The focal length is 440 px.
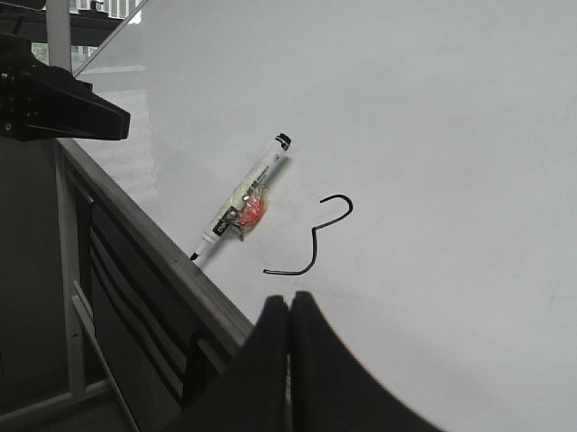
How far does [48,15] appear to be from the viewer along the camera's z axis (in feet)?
2.58

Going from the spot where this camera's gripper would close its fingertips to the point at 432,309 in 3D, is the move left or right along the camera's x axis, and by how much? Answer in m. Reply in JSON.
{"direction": "right", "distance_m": 0.088}

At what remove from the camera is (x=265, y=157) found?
0.40m

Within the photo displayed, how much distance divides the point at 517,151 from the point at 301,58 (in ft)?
0.90

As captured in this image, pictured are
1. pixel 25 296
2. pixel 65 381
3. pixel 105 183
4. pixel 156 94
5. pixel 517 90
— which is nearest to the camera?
pixel 517 90

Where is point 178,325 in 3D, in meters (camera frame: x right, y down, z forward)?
(-0.126, 0.132, 0.491)

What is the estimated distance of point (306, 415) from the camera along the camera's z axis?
66mm

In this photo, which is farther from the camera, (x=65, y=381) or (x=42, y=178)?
(x=65, y=381)

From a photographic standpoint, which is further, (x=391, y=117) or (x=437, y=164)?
(x=391, y=117)

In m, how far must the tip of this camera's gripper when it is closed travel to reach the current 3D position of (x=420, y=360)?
0.18

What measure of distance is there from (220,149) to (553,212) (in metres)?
0.33

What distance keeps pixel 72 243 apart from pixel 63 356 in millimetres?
390

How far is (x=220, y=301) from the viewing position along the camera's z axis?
367 mm

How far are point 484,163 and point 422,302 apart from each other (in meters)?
0.11

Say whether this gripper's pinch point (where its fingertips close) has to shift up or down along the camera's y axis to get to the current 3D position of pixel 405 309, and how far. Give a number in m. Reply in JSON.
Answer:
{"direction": "down", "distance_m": 0.035}

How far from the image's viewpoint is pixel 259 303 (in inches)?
13.68

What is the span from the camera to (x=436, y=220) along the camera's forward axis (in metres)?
0.31

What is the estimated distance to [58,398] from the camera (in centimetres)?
122.0

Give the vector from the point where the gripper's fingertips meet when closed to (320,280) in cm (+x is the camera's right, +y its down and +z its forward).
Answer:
(2.1, 2.4, 21.5)

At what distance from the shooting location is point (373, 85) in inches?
16.33

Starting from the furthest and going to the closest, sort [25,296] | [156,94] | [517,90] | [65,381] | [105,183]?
1. [65,381]
2. [25,296]
3. [156,94]
4. [105,183]
5. [517,90]

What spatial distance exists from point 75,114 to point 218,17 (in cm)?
40.0

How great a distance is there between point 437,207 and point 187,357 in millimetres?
312

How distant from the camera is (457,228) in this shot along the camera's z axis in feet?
0.98

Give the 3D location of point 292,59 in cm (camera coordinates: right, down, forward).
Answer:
(0.1, -16.8, 50.6)

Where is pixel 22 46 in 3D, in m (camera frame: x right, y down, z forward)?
(-0.194, -0.116, 0.321)

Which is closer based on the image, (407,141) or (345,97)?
(407,141)
